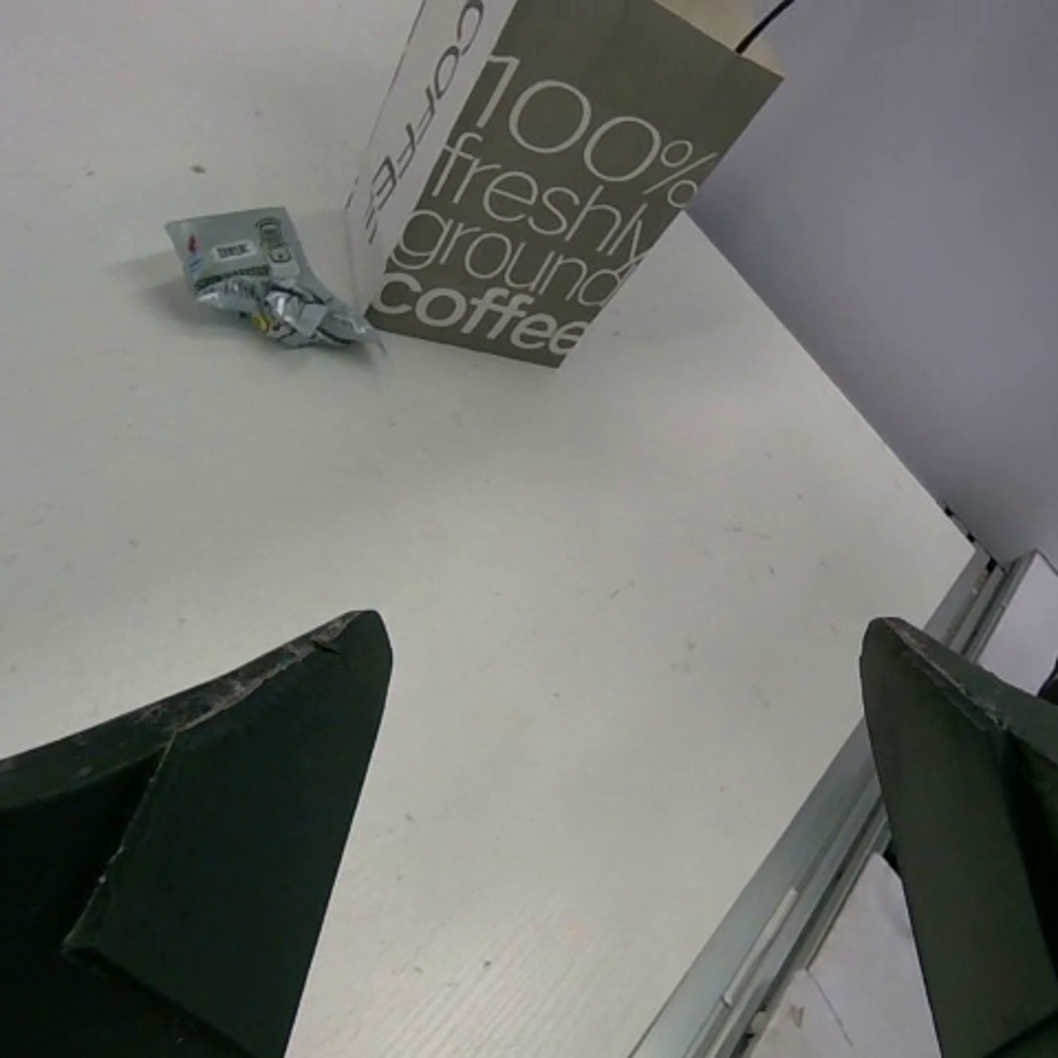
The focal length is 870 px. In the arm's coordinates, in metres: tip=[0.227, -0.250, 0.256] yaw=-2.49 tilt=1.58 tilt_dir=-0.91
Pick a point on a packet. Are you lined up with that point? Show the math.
Packet: pixel (243, 258)
Where the gripper would land if it went straight down: (269, 949)
Gap right in the image ≈ -0.107 m
Gap up in the image ≈ 0.303 m
Image right, in the arm's axes = (cos(yaw), sin(yaw)) = (cos(-2.49), sin(-2.49)) = (-0.795, -0.606)
Image up, in the arm's axes = (-sin(yaw), cos(yaw)) = (0.606, -0.795)
Move = gap right × image right + gap up × image up = -0.107 × (-0.795, -0.606) + 0.303 × (0.606, -0.795) = (0.269, -0.176) m
New position = tip + move = (0.227, -0.250) + (0.269, -0.176) = (0.496, -0.426) m
Length of the move = √(0.269² + (-0.176)²) = 0.321 m
Lined up (within 0.02 m)? 0.321 ≥ 0.02, so no
